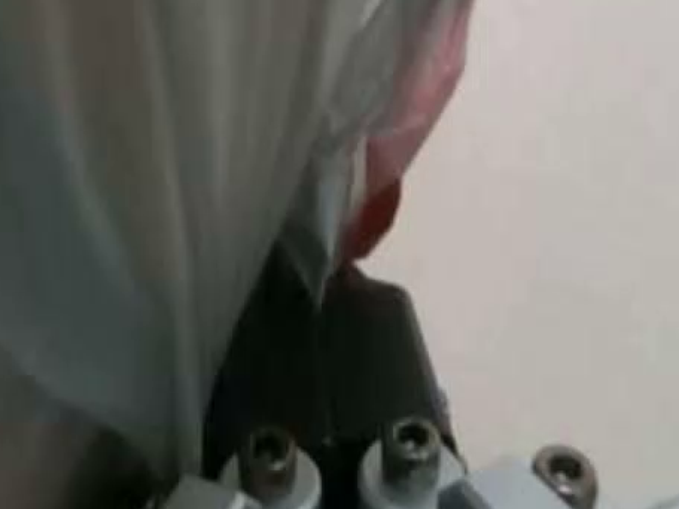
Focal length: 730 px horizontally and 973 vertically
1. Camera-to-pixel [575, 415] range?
62.7 centimeters
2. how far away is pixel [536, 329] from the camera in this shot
61.6 centimeters
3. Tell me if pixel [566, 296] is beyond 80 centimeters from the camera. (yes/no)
No
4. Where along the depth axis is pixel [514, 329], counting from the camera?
61.9 centimeters
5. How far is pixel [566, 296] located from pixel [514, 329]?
4.5 centimeters
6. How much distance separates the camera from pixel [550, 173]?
58.6 centimeters
